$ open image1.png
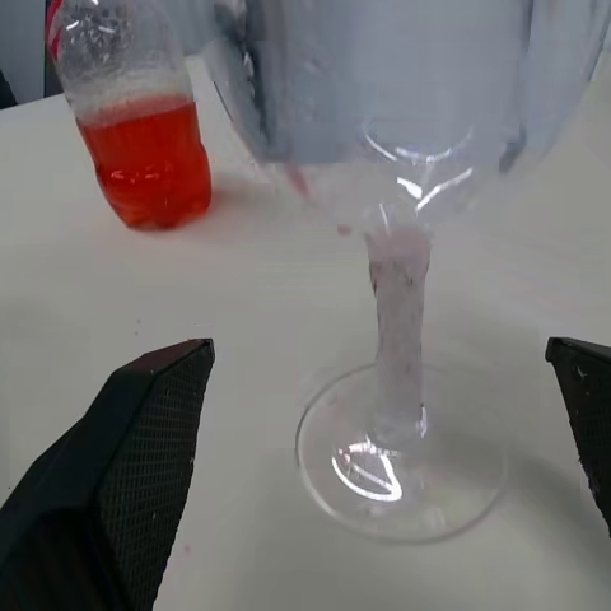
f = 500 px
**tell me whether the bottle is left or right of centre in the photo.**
left

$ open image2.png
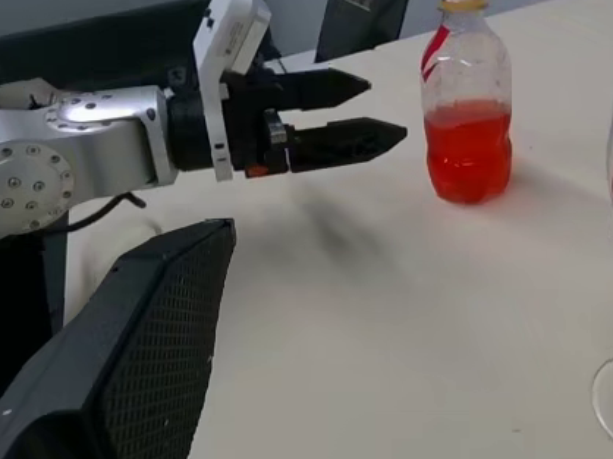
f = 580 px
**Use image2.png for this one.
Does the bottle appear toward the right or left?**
right

